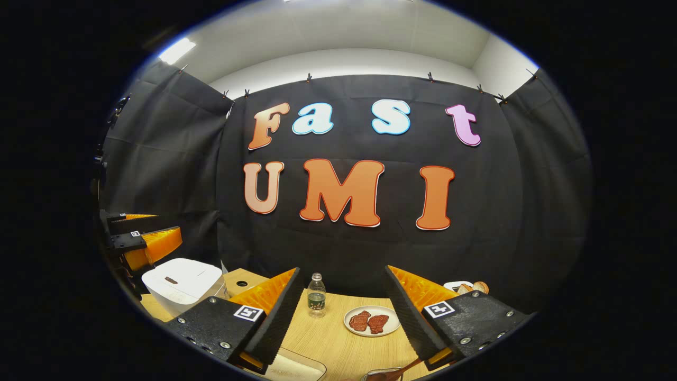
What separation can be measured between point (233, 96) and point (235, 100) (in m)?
0.082

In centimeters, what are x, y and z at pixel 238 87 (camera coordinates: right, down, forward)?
(-91.7, -108.3, 102.3)

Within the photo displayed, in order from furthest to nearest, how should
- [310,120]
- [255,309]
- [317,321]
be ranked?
[310,120], [317,321], [255,309]

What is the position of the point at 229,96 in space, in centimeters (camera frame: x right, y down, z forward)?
(-98.4, -98.2, 102.6)

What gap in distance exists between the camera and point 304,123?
2.734 ft

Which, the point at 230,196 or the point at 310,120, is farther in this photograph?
the point at 230,196

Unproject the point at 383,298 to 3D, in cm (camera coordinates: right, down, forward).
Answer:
(19.8, 54.1, 61.4)

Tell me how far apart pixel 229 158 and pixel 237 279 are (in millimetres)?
892

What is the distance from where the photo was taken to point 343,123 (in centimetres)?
77.7

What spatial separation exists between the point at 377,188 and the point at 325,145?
0.337 m

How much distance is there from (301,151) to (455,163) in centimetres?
75.4

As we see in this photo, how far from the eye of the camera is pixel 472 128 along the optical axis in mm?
627

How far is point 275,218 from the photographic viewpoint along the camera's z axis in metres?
0.838

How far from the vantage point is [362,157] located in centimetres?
74.1

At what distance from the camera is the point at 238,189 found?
0.988 meters

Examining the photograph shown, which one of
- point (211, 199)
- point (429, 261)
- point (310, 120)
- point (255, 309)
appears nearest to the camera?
point (255, 309)

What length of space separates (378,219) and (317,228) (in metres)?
0.288

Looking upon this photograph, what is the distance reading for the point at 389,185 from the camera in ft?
2.313

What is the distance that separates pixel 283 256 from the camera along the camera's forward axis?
32.29 inches

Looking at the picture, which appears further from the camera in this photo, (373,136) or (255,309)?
(373,136)

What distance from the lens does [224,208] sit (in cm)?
98.5

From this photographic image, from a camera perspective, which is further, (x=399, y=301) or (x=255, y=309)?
(x=399, y=301)

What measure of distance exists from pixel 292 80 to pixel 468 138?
123.4 centimetres
